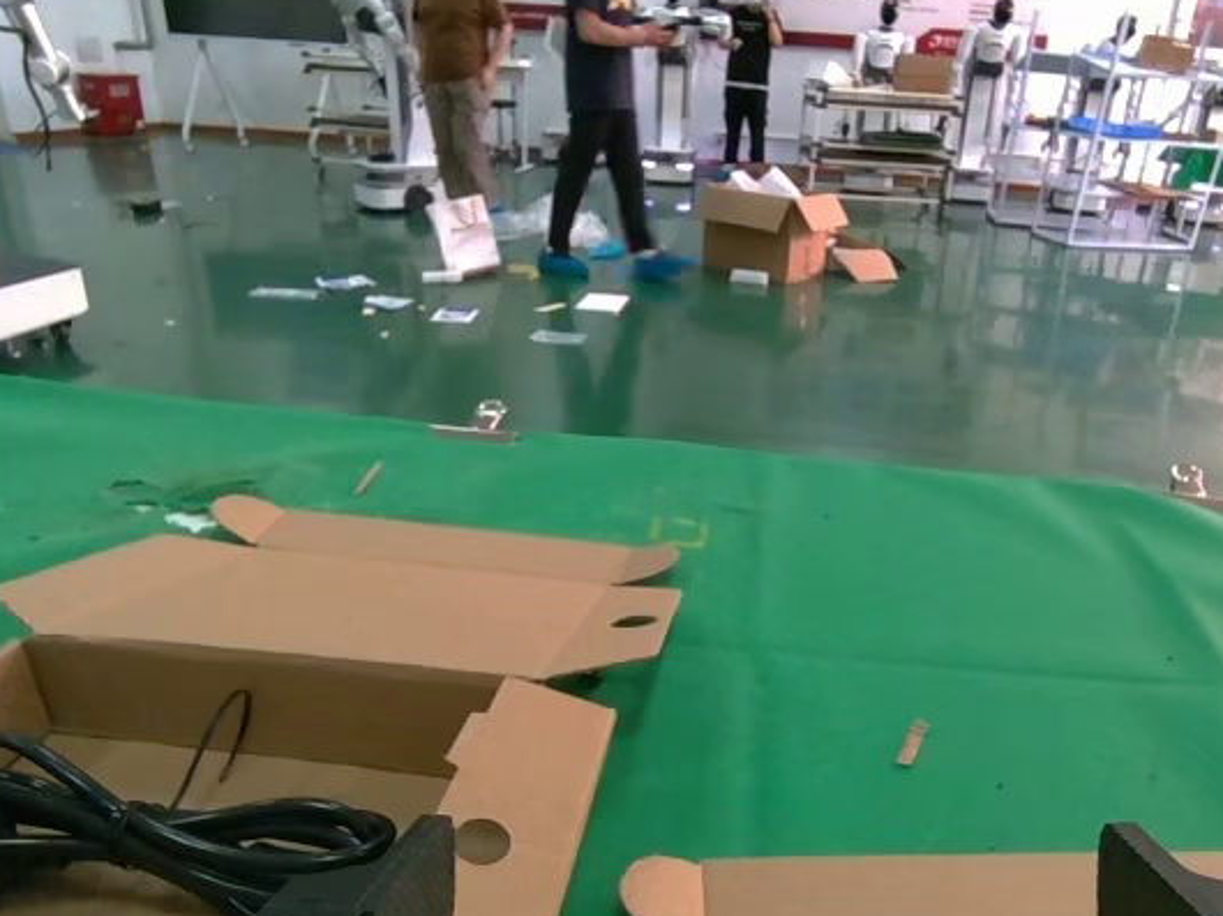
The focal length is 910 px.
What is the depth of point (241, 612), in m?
0.448
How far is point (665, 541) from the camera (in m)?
0.621
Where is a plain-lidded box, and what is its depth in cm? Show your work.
Location: (776, 236)
Opposite edges: (705, 232), (827, 240)
Apparent span = √((827 - 705)² + (240 - 232)²) = 122 px
Physical span ≈ 55.3 cm
Depth = focal length · physical span / apparent span = 910 · 55.3 / 122 = 412.5 cm
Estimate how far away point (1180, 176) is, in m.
4.665
